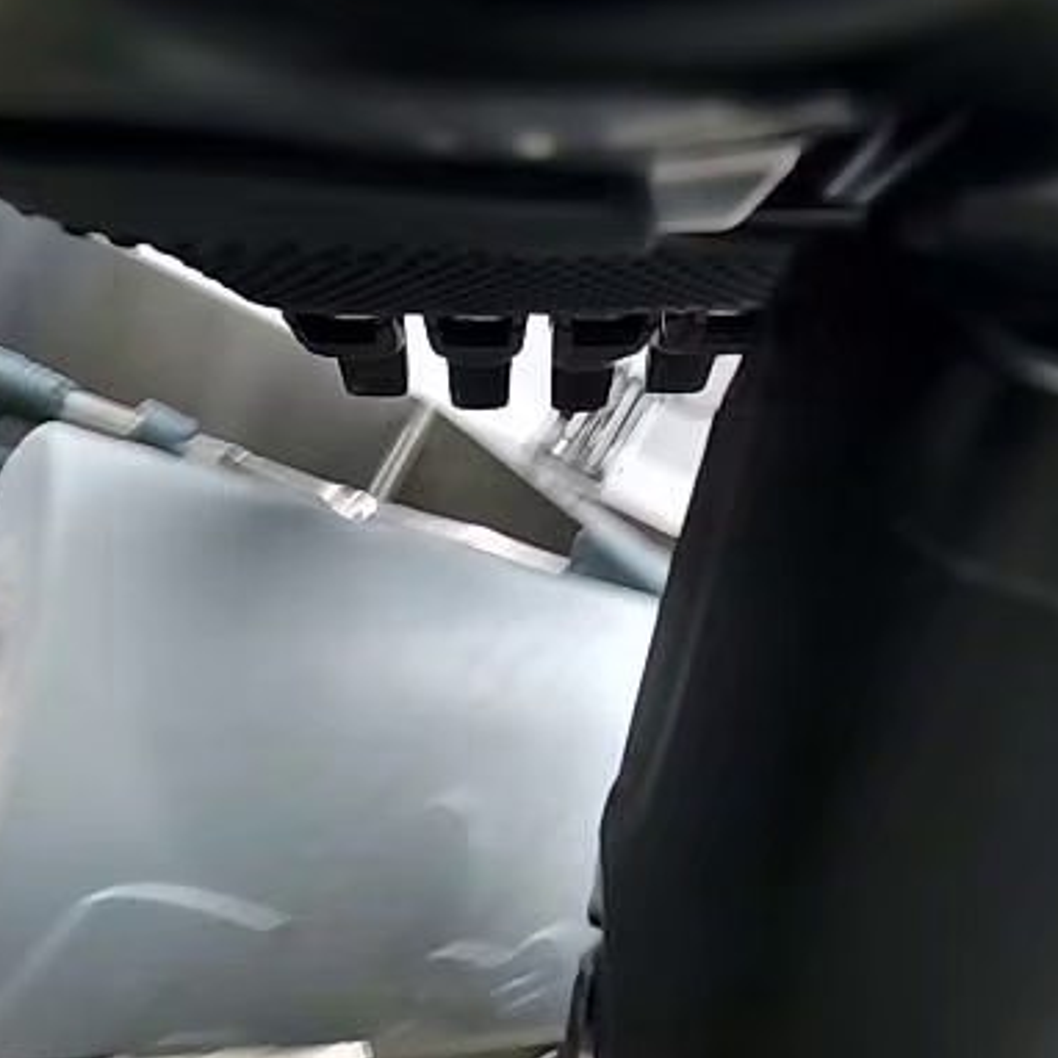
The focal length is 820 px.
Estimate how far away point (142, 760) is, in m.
0.110
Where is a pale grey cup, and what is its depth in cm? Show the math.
Location: (250, 768)
Endpoints: (188, 1050), (331, 514)
Size in the image = √((331 − 188)² + (1050 − 514)²) = 555 px
Actual size ≈ 8.0 cm
Depth = focal length × actual size / size in the image = 820 × 8.0 / 555 = 11.8 cm
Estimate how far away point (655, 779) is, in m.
0.072
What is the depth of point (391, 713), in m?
0.129
